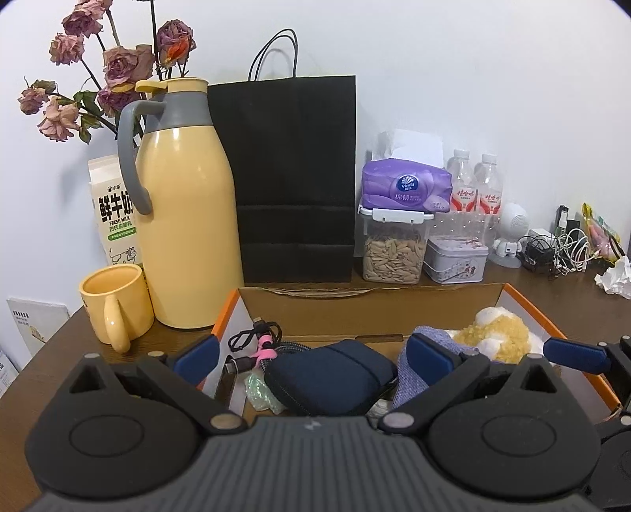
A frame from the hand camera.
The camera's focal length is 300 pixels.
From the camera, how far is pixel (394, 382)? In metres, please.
~0.231 m
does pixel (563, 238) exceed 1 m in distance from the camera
no
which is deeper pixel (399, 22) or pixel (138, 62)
pixel (399, 22)
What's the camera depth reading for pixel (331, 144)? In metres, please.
~0.405 m
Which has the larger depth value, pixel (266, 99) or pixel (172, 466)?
pixel (266, 99)
